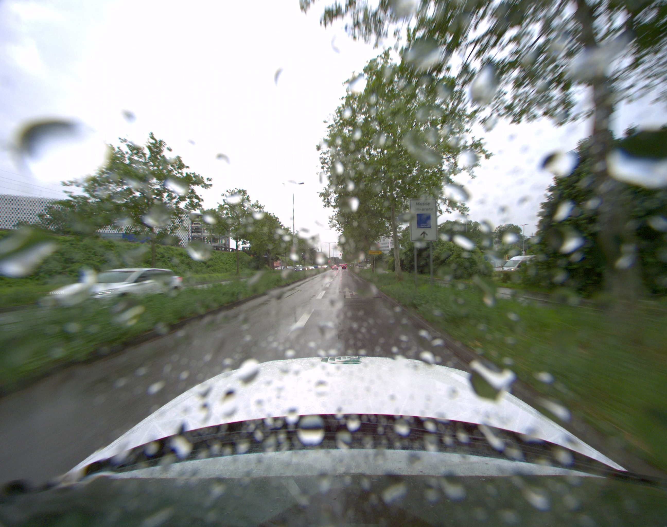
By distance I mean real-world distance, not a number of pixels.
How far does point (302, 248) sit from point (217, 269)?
97.8 ft

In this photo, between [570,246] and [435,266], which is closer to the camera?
[570,246]

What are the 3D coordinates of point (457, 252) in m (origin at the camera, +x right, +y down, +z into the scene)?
(10.54, -0.82, 21.97)

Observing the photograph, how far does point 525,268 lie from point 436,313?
10.7m

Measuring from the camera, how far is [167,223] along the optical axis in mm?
20614

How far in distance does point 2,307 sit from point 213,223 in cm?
2195

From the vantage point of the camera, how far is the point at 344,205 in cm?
1415

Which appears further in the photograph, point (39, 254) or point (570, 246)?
point (39, 254)

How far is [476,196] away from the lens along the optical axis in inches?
369

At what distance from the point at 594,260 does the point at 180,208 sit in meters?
25.8

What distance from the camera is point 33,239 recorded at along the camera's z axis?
1027 inches

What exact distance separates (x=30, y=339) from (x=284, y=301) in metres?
6.96

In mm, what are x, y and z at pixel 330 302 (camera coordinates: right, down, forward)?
(-306, 1603, 9915)

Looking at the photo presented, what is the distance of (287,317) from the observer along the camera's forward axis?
7.19 meters

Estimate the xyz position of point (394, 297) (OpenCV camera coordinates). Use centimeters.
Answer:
(226, 142, 999)

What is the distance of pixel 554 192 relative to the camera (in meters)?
10.7

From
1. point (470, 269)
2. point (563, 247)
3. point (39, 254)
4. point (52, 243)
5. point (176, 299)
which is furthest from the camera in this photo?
point (52, 243)

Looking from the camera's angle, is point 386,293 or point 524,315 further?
point 386,293

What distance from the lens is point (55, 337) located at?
4.06 meters

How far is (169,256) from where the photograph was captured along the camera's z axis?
42.0m

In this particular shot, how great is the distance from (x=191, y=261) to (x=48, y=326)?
46.7m

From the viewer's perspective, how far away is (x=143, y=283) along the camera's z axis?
30.6ft

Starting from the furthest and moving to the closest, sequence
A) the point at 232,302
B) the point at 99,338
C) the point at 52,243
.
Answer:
the point at 52,243, the point at 232,302, the point at 99,338
